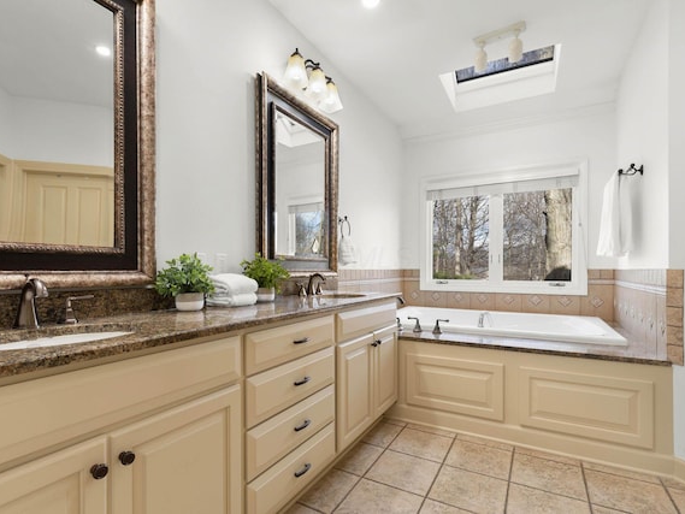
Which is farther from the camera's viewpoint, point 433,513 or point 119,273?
point 433,513

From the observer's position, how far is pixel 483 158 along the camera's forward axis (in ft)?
12.3

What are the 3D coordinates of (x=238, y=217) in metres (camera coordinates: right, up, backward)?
(-0.55, 0.21, -1.93)

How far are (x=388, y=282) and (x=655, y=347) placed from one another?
6.79ft

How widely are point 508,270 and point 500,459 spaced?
2057 millimetres

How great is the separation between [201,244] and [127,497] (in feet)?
3.49

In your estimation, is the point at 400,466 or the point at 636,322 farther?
the point at 636,322

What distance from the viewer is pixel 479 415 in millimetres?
2309

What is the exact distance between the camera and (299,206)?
2360 millimetres

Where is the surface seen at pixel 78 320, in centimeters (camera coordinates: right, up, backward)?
(-89, -22, -122)

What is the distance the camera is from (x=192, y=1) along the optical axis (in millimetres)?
1690

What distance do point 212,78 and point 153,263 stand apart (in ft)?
3.16

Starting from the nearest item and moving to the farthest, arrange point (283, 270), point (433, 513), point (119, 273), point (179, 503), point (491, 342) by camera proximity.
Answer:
point (179, 503) < point (119, 273) < point (433, 513) < point (283, 270) < point (491, 342)

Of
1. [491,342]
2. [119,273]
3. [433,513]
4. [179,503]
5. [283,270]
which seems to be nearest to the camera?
[179,503]

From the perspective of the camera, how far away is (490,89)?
3.36 metres

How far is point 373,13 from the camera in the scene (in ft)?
7.38

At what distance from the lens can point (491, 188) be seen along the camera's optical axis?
373 cm

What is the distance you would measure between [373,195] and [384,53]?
1.18 m

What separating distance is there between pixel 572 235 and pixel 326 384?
291 centimetres

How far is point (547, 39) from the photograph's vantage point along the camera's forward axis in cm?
250

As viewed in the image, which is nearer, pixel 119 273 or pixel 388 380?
pixel 119 273

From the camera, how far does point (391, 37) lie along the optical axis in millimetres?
2481

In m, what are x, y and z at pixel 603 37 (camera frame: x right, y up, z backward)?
(1.73, 1.46, -2.48)
